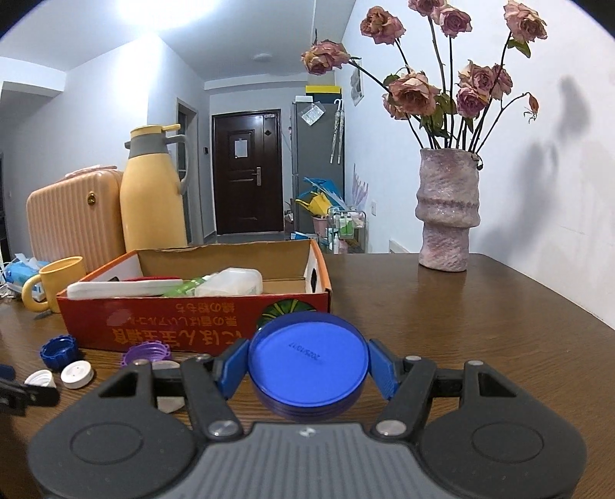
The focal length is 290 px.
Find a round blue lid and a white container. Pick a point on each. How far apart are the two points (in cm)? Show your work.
Round blue lid: at (308, 359), depth ≈ 13.4 cm
White container: at (233, 281), depth ≈ 37.6 cm
Difference in the image plane ≈ 10.6 cm
Depth difference = 37.6 - 13.4 = 24.2 cm
Straight-line distance = √(difference in the image plane² + depth difference²) = √(10.6² + 24.2²) = 26.4 cm
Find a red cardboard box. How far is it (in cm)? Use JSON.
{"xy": [208, 324], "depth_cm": 26.4}
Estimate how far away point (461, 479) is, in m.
0.037
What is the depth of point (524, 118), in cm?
42.7
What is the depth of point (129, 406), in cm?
5.6
